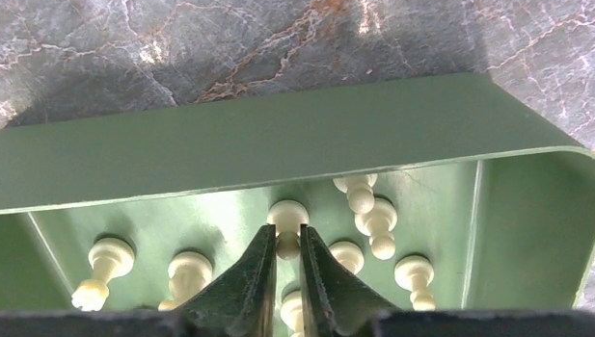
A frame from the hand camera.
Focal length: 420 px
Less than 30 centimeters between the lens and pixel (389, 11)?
yes
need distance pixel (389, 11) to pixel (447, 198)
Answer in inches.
2.8 inches
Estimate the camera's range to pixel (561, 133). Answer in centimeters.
8.8 centimeters
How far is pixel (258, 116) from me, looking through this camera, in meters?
0.120 meters
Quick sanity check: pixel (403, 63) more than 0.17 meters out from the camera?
no
